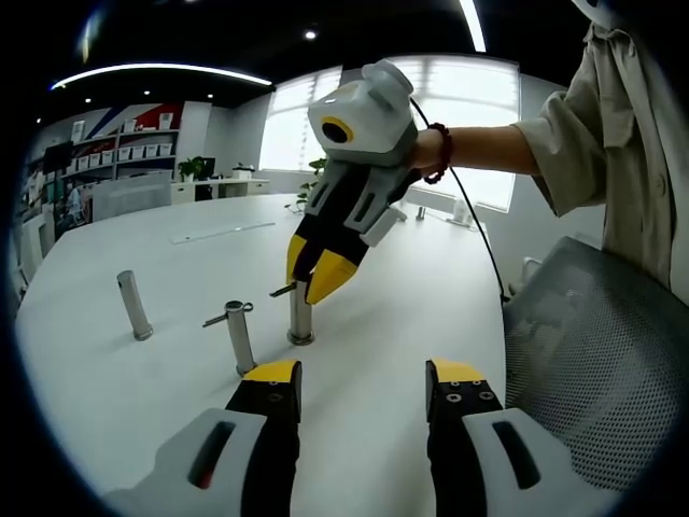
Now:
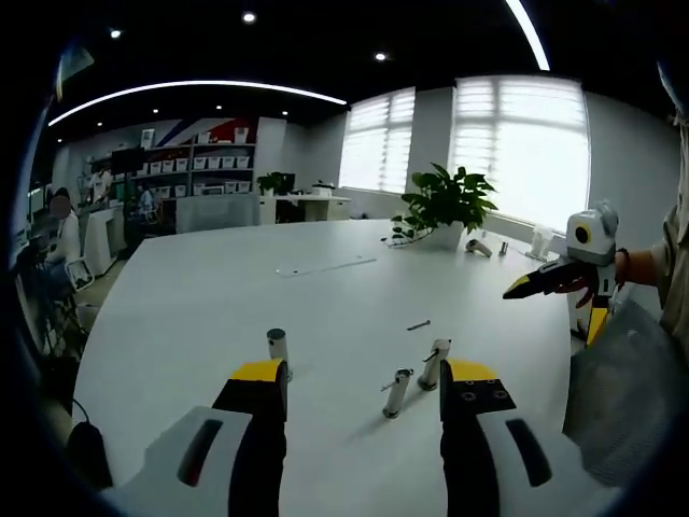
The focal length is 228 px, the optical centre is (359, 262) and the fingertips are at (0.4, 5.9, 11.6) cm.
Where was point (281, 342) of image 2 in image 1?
[130, 283]
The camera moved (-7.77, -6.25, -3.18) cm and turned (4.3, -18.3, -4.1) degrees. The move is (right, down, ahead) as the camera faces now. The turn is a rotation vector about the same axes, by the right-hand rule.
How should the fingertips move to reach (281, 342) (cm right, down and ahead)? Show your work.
Same point in image 1: (130, 283)
Lens distortion: too large to triangulate
Depth by eye ≈ 20.7 cm
Right of the camera ≈ -7.8 cm
Down from the camera ≈ 7.9 cm
Offset = (right, down, depth) − fingertips = (-7.8, 7.9, 20.7) − (0.4, 5.9, 11.6) = (-8.2, 2.0, 9.1) cm
Would closing now pinch that exact spot? no
